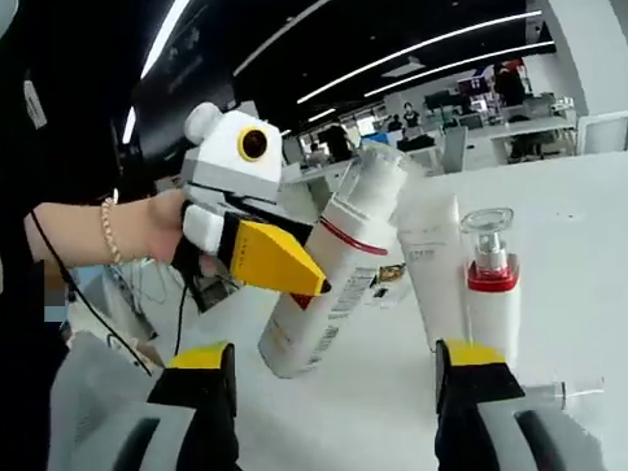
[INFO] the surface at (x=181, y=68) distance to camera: 65 cm
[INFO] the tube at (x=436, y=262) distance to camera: 20 cm
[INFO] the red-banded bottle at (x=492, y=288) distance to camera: 16 cm
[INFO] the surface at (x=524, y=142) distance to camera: 250 cm
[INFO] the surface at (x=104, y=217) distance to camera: 22 cm
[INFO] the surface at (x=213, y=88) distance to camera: 61 cm
